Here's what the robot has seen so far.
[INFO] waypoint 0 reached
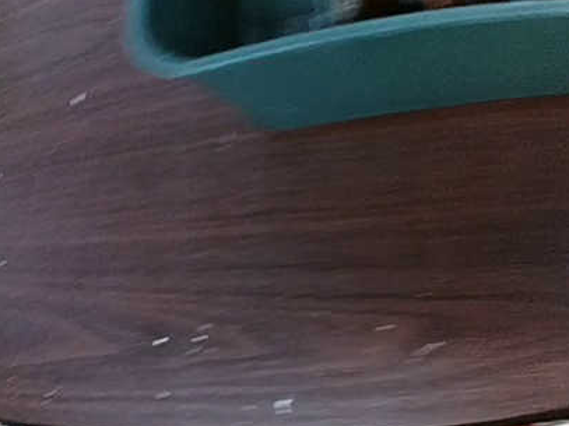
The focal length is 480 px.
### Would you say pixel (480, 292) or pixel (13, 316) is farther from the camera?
Pixel (13, 316)

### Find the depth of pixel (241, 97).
16.3 cm

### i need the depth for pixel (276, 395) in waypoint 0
19.4 cm

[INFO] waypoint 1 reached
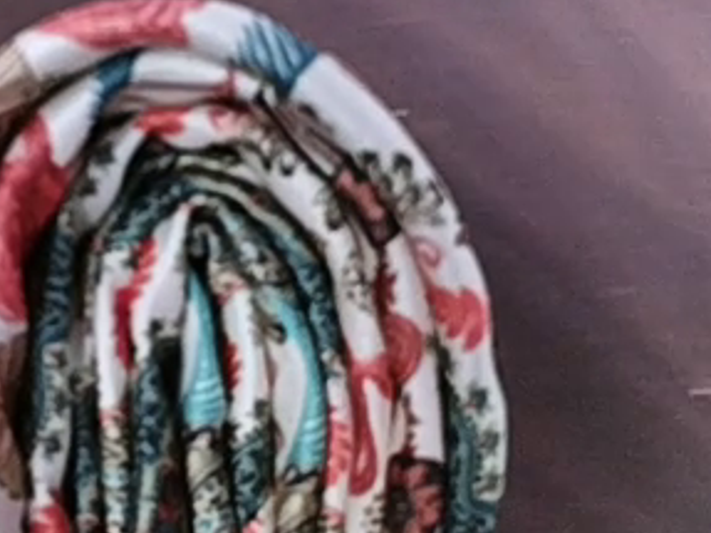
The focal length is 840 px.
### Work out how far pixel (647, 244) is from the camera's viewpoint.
15.1 cm

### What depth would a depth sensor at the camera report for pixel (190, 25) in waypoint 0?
17.8 cm

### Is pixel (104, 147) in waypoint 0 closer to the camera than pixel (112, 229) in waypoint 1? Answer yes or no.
No

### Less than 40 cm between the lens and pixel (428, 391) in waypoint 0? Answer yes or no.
Yes

